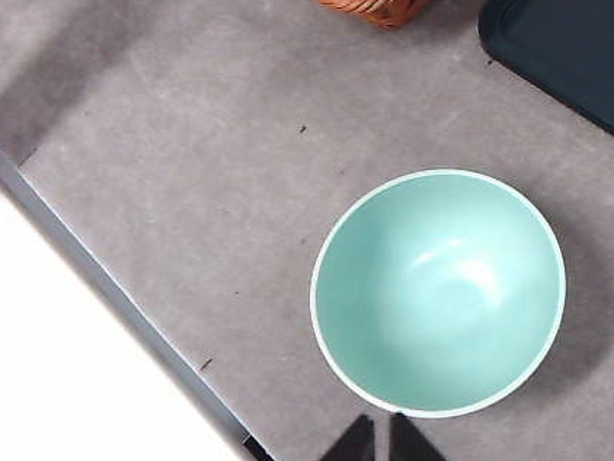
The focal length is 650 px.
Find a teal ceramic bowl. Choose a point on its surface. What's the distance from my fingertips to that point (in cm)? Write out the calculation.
Where the fingertips would meet: pixel (383, 436), depth ≈ 12.3 cm
Teal ceramic bowl: pixel (435, 298), depth ≈ 35.6 cm
Ahead = object depth − fingertip depth = 35.6 − 12.3 = 23.3 cm
Right of the fingertips ≈ 3.0 cm
Down from the fingertips ≈ -1.9 cm
Total distance = √(ahead² + right² + down²) = √(23.3² + 3.0² + (-1.9)²) = 23.6 cm
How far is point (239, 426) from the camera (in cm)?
37.2
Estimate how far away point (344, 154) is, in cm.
40.4
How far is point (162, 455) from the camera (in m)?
0.37
